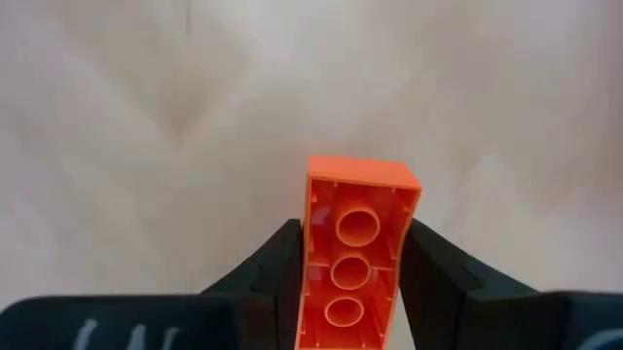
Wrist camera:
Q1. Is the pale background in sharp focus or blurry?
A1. The pale background is blurry.

Q2. What distance separates the surface at (314, 59) from the orange block near (356, 225)? Give it in millimetres. Roughly is fine.
A2. 72 mm

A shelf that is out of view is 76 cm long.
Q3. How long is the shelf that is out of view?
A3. The shelf is 76 cm long.

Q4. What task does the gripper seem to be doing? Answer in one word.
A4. Grasping

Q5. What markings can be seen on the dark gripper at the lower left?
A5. There are a few short, light-coloured stripes on it.

Q6. How much more distant than the orange block near (356, 225) is the surface at (314, 59)? Give it in millimetres. Roughly is fine.
A6. 34 mm

